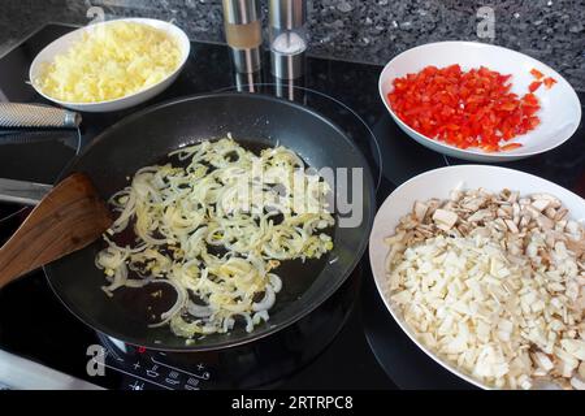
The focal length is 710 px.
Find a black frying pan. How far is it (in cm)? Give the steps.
Location: (173, 135)
Edge pixels: (53, 289), (350, 141)
Size in pixels = √((350 - 53)² + (289 - 141)²) = 332 px
Actual size ≈ 30.4 cm
Depth = focal length × actual size / size in pixels = 710 × 30.4 / 332 = 65.0 cm
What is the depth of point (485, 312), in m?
0.522
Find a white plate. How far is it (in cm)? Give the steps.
Location: (521, 78)
Edge pixels: (389, 63), (579, 120)
Size in pixels = √((579 - 389)² + (120 - 63)²) = 198 px
Actual size ≈ 19.4 cm
Depth = focal length × actual size / size in pixels = 710 × 19.4 / 198 = 69.6 cm
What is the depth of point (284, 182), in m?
0.654
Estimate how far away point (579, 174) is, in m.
0.649
